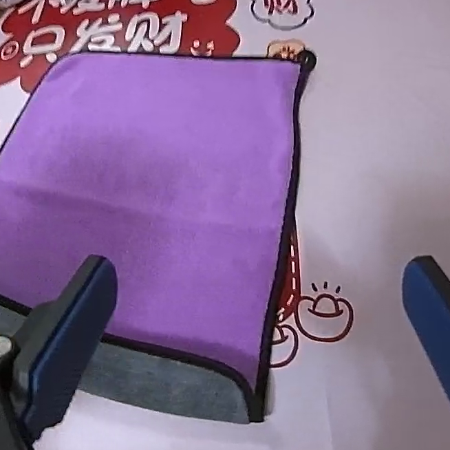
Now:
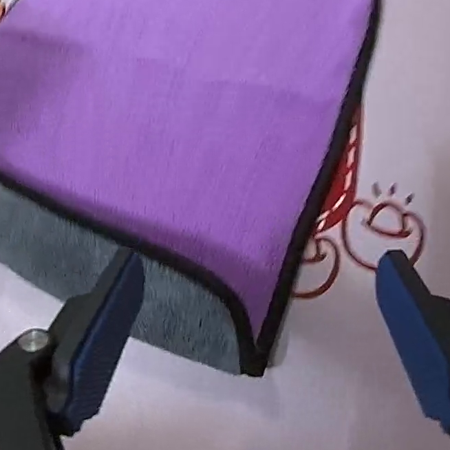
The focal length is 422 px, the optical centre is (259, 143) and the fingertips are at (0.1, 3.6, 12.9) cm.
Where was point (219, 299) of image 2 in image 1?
[226, 376]
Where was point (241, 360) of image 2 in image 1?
[248, 412]
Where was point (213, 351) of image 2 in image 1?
[228, 410]
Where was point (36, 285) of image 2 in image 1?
[89, 392]
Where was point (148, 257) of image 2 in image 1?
[172, 358]
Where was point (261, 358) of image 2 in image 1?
[260, 409]
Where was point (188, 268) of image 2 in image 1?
[199, 361]
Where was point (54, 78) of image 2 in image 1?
[52, 224]
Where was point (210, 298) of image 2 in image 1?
[219, 377]
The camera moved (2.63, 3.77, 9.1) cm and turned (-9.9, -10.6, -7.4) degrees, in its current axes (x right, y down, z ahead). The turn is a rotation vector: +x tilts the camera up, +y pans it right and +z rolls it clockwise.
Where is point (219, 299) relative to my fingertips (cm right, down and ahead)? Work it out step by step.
Same point in image 1: (226, 376)
Lens distortion: too large to triangulate
Depth ≈ 16.7 cm
Right of the camera ≈ -1.7 cm
Down from the camera ≈ 6.5 cm
From the fingertips = (right, down, depth) - fingertips = (-1.7, 6.5, 16.7) - (0.1, 3.6, 12.9) = (-1.8, 2.9, 3.8) cm
Is that point where the fingertips would close? no
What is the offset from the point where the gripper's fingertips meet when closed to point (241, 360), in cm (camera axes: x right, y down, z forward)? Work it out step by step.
Same point in image 1: (248, 412)
Lens distortion: too large to triangulate
Depth ≈ 16.1 cm
Right of the camera ≈ -0.8 cm
Down from the camera ≈ 9.1 cm
From the fingertips = (right, down, depth) - fingertips = (-0.8, 9.1, 16.1) - (0.1, 3.6, 12.9) = (-0.9, 5.5, 3.2) cm
Is that point where the fingertips would close? no
